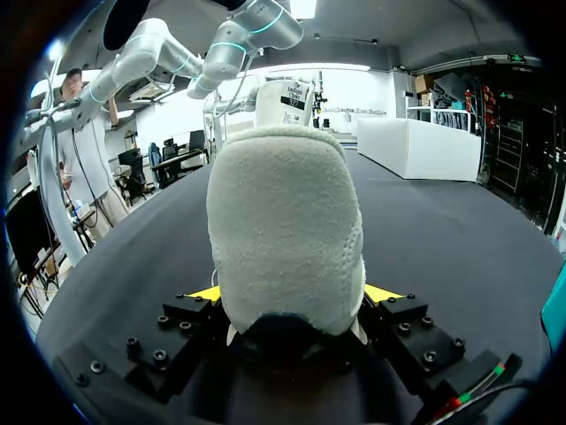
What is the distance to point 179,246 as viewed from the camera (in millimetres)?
205

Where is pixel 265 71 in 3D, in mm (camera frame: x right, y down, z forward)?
(-775, -3712, 3591)

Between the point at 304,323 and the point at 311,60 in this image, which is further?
the point at 311,60

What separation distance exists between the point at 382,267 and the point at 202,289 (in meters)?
0.165

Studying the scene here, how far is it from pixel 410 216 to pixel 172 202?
47.0 cm

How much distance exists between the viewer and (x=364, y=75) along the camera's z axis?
3.456 meters

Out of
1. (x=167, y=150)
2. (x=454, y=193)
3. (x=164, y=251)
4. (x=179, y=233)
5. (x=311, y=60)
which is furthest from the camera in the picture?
(x=167, y=150)

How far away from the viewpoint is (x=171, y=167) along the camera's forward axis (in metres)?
1.669

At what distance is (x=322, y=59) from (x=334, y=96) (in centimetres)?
115.7

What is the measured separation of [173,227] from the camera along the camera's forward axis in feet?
0.831

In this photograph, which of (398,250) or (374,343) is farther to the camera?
(398,250)

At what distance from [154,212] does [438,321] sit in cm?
47.8

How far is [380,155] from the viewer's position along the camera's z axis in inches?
18.91

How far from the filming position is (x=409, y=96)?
133.25 inches

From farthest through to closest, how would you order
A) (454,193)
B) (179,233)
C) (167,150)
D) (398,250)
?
(167,150)
(454,193)
(179,233)
(398,250)

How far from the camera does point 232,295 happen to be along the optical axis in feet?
0.204

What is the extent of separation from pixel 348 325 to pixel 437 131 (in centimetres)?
45.9

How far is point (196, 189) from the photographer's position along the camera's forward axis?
417mm

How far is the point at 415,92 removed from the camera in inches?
131.51

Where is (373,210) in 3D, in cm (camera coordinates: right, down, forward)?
(11.2, -1.1, 25.3)

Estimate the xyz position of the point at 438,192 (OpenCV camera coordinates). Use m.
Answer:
(0.291, -0.052, 0.297)

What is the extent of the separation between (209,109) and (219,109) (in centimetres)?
11.7

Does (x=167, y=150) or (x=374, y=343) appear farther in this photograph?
(x=167, y=150)
